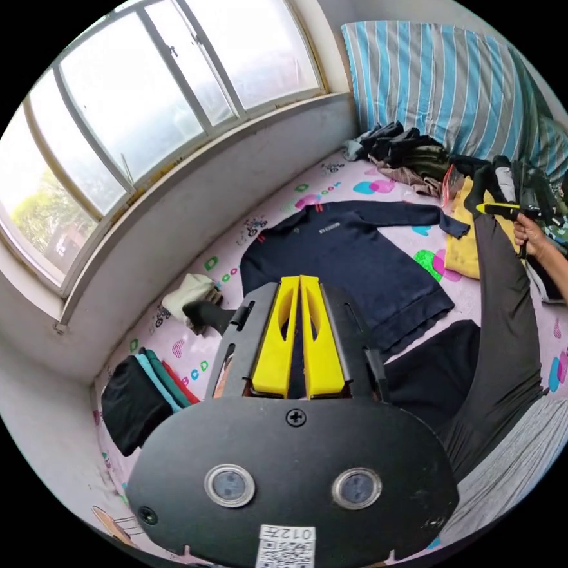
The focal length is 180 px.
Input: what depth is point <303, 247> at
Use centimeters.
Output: 94.2
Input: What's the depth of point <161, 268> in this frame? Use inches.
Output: 44.0
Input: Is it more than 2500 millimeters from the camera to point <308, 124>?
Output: No
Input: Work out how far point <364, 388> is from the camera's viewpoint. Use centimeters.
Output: 5.9
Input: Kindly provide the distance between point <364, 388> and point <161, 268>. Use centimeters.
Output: 139.5
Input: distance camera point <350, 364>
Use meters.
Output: 0.068
